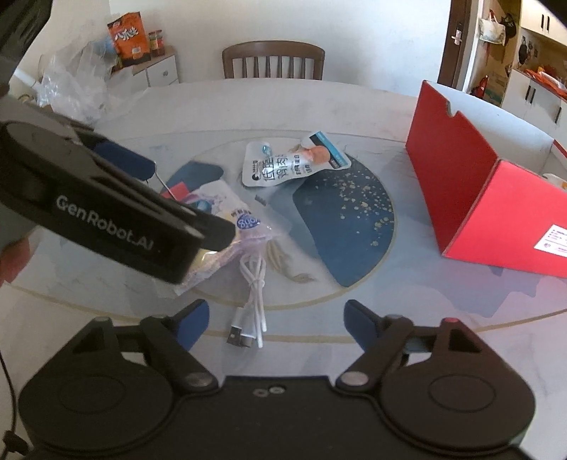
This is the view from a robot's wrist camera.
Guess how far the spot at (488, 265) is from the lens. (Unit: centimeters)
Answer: 20.3 cm
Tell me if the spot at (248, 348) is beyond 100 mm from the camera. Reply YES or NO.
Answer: YES
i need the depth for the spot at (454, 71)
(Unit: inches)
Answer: 80.3 in
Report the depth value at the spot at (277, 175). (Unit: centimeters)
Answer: 27.3 cm
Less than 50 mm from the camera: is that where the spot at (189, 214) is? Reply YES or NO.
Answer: NO
